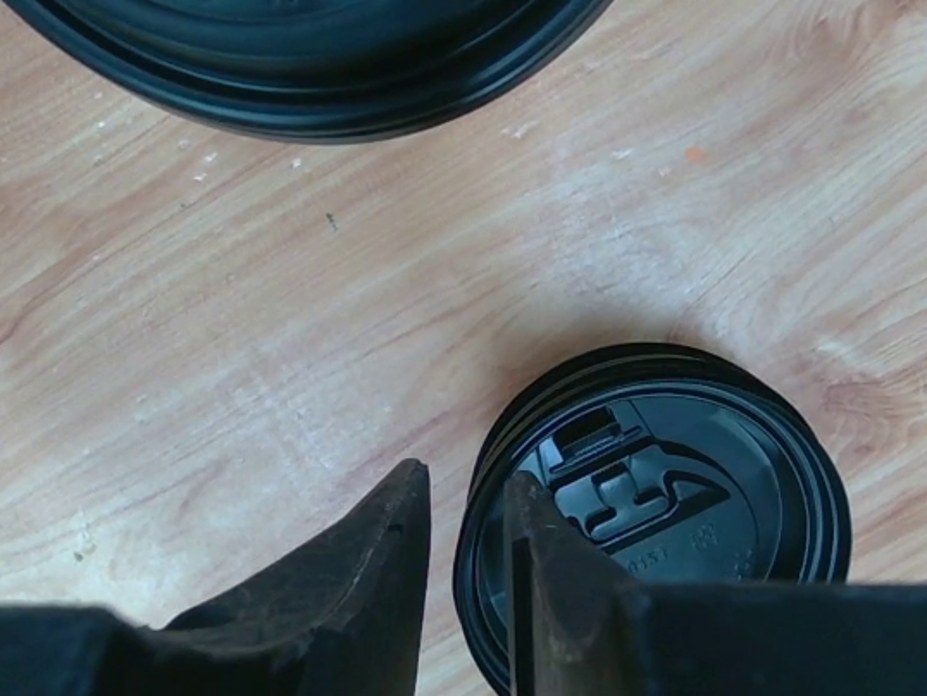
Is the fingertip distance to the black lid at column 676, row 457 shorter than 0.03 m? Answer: No.
